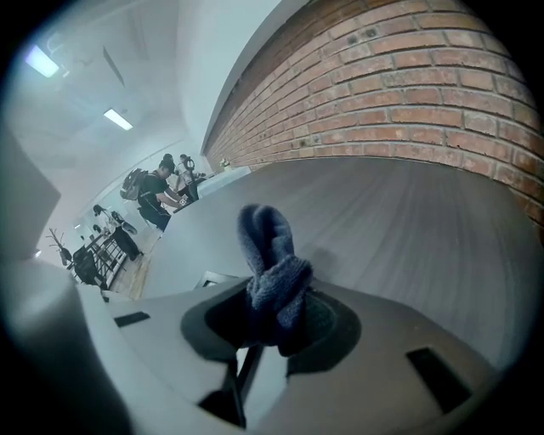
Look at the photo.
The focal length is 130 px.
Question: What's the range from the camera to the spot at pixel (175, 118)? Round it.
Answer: 106 inches.

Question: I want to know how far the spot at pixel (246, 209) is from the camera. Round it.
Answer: 4 inches.

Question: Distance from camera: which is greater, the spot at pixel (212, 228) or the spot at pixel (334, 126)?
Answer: The spot at pixel (334, 126).

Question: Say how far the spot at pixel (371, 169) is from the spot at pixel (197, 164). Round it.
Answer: 170 inches.

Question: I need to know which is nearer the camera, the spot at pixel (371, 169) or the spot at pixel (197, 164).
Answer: The spot at pixel (371, 169).

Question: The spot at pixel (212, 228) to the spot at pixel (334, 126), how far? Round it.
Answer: 24 inches.

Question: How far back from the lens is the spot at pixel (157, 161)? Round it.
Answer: 114 inches.

